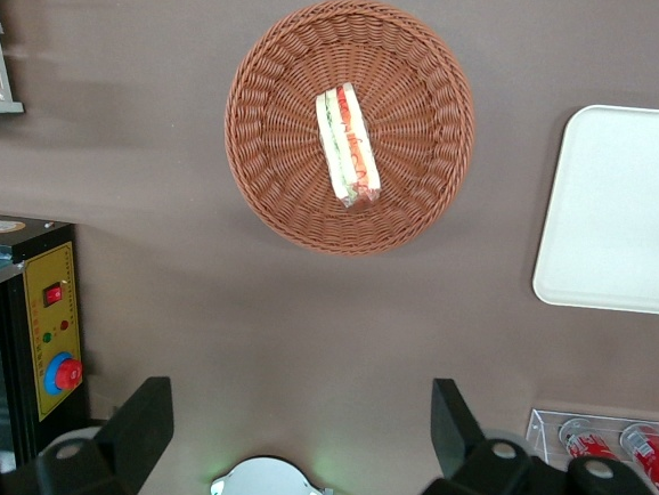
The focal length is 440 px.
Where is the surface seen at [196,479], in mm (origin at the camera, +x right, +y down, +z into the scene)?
(-223, 390, 747)

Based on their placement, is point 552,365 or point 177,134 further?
point 552,365

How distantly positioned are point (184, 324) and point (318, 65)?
41.3cm

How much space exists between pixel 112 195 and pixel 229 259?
0.182 meters

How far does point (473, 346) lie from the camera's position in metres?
0.640

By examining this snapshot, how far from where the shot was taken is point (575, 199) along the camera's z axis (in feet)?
1.859

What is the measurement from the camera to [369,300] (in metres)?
0.631

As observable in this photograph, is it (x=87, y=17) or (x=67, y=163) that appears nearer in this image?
(x=87, y=17)

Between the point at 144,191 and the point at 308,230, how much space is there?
0.775 feet

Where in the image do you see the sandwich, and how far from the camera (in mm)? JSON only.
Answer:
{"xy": [347, 146], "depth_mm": 483}

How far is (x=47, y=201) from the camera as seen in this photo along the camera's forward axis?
622mm

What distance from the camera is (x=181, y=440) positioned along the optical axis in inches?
28.57

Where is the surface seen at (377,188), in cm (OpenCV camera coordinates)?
(5.1, -6.2, 46.4)

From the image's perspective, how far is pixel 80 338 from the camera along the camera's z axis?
2.232 feet

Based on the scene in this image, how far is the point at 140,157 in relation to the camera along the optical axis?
595mm

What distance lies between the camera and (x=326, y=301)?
63.6cm

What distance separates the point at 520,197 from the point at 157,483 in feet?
2.414
